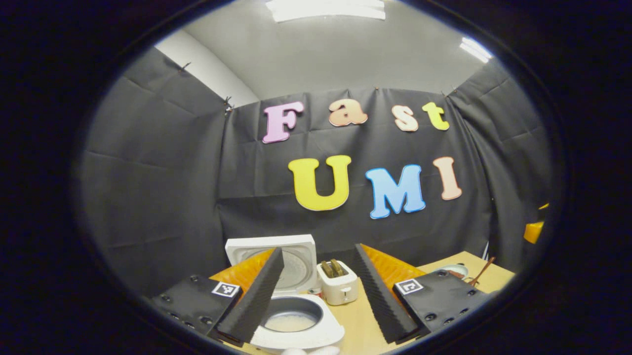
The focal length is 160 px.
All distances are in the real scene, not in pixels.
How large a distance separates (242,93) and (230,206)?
7.559ft

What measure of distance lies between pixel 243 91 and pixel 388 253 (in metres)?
3.074

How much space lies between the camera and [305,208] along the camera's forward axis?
0.869 meters

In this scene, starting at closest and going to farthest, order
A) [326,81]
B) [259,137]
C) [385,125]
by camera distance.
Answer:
[385,125], [259,137], [326,81]

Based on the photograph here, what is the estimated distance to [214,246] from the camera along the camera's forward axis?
29.52 inches

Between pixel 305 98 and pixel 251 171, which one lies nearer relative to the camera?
pixel 251 171

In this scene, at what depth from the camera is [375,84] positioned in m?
1.983

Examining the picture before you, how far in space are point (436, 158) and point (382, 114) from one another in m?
0.499

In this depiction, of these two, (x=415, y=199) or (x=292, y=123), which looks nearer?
(x=415, y=199)

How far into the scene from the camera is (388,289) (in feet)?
0.215

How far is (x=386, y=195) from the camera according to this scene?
0.830 meters

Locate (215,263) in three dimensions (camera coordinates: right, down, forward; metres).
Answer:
(-0.623, 0.590, 0.699)

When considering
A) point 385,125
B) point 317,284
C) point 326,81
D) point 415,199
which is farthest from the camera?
point 326,81

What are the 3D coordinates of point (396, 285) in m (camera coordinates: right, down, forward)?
(0.049, 0.072, 0.065)

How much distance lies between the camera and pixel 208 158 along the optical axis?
878 millimetres

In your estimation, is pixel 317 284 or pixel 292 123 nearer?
pixel 317 284

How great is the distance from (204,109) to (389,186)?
139.5 cm

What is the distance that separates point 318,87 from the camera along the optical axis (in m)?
2.254

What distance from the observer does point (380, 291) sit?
0.214 ft

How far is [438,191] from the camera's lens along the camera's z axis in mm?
787

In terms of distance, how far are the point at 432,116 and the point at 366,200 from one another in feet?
3.063

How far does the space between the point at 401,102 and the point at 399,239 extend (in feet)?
3.552

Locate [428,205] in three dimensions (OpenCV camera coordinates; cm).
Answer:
(69.4, 18.5, 78.3)
